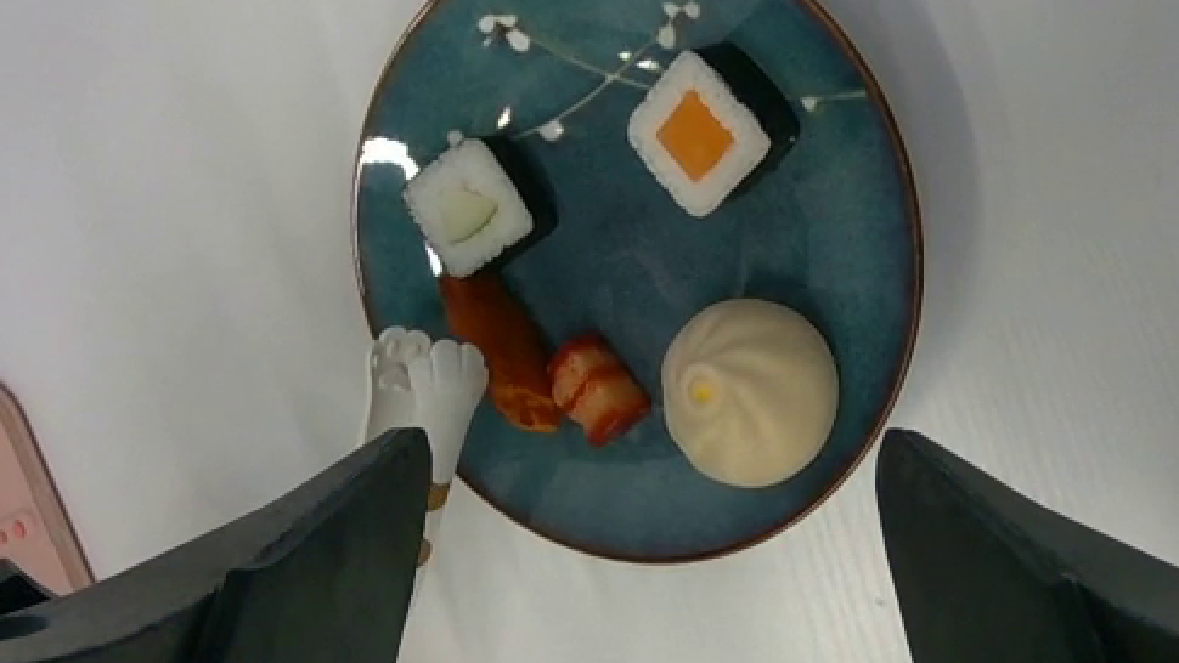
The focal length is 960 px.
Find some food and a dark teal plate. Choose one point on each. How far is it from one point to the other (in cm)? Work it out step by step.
Food: pixel (752, 387), depth ≈ 28.0 cm
Dark teal plate: pixel (540, 47), depth ≈ 32.6 cm
Gap across the image ≈ 13.2 cm
Depth gap = 32.6 - 28.0 = 4.6 cm
Total distance = sqrt(gap across the image^2 + depth gap^2) = sqrt(13.2^2 + 4.6^2) = 14.0 cm
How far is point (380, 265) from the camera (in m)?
0.364
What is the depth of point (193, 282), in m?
0.456
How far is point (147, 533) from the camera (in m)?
0.514
